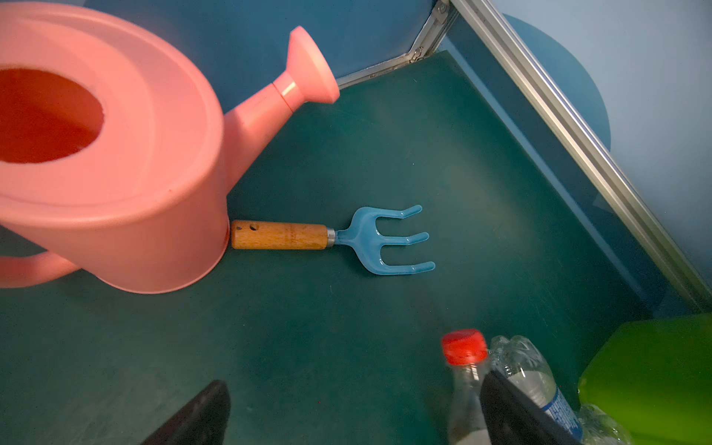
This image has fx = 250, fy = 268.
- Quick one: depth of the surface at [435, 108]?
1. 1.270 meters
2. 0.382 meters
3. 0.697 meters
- 2
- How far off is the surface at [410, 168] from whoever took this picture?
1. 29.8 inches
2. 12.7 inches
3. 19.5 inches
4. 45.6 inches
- 2
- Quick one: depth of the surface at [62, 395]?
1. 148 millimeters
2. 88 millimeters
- 1
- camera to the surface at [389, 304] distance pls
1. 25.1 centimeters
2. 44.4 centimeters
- 1
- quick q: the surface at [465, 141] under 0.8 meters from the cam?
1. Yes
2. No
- 1
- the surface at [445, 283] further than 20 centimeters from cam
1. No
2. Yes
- 2
